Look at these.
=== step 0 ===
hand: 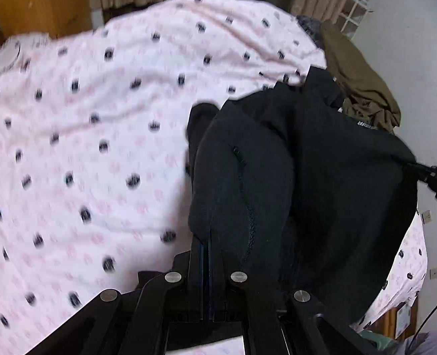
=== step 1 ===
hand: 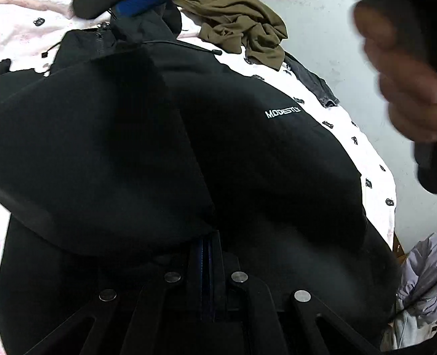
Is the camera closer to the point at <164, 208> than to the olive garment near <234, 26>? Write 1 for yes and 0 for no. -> 1
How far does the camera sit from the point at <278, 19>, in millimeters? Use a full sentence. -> The point at <278, 19> has a depth from the camera of 509 millimeters.
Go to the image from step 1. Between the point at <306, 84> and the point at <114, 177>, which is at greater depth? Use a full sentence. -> Of the point at <306, 84> and the point at <114, 177>, the one farther from the camera is the point at <306, 84>.
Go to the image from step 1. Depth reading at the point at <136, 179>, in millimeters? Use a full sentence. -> Looking through the camera, the point at <136, 179> is about 100 millimeters away.
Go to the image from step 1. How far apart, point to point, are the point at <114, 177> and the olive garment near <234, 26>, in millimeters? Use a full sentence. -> The Euclidean distance from the point at <114, 177> to the olive garment near <234, 26> measures 550 millimeters.
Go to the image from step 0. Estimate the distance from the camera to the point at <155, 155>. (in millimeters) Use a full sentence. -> Relative to the camera, the point at <155, 155> sits at a depth of 454 millimeters.
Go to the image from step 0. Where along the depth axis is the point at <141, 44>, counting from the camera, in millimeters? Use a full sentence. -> The range from the camera to the point at <141, 44> is 453 millimeters.
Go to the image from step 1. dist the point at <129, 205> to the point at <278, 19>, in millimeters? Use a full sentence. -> As the crow flies, the point at <129, 205> to the point at <278, 19> is 716 millimeters.
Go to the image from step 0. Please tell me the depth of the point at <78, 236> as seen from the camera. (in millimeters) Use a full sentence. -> The image puts the point at <78, 236> at a depth of 334 millimeters.
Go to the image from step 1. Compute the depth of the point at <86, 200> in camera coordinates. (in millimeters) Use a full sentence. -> Judging by eye, the point at <86, 200> is 93 millimeters from the camera.
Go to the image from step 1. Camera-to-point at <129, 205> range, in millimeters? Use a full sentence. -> In camera coordinates, the point at <129, 205> has a depth of 100 millimeters.
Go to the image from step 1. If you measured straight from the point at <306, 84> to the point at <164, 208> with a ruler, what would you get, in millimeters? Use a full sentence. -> The actual distance between the point at <306, 84> and the point at <164, 208> is close to 565 millimeters.
